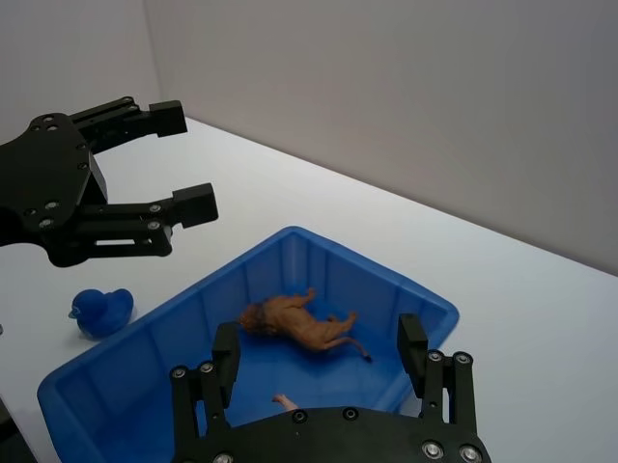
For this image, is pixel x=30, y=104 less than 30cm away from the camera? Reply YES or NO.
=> NO
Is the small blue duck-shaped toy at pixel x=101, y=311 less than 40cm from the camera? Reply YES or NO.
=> YES
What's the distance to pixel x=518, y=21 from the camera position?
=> Seen from the camera, pixel x=518, y=21 lies at a depth of 37.6cm.
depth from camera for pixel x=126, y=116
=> The camera is separated from pixel x=126, y=116 by 21.1cm.
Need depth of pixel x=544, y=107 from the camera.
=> From where the picture was taken, pixel x=544, y=107 is about 39.5cm away.
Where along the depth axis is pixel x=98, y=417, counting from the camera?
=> Seen from the camera, pixel x=98, y=417 lies at a depth of 26.9cm.
